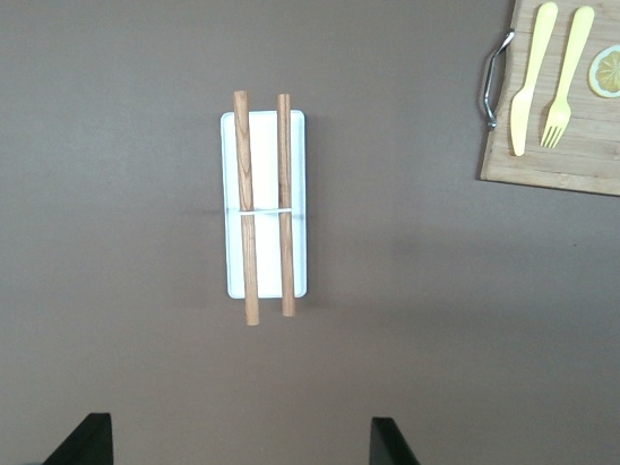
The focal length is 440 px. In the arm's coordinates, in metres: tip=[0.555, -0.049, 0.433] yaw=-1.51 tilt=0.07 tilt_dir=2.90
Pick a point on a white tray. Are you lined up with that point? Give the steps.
White tray: pixel (264, 155)
Spot straight below the gripper: (268, 274)
Error right in the image ≈ -0.003 m
Error up in the image ≈ 0.153 m
Image right, in the arm's axes = (cos(yaw), sin(yaw)) = (cos(-1.51), sin(-1.51)) = (0.061, -0.998)
Image up, in the arm's axes = (-sin(yaw), cos(yaw)) = (0.998, 0.061)
Move = error right * image right + error up * image up = -0.003 * (0.061, -0.998) + 0.153 * (0.998, 0.061) = (0.153, 0.012) m
Goal = tip + move = (0.555, -0.049) + (0.153, 0.012) = (0.708, -0.037) m
Length of the move = sqrt(0.153^2 + 0.012^2) = 0.153 m
Lined up (within 0.02 m)? 0.153 >= 0.02, so no
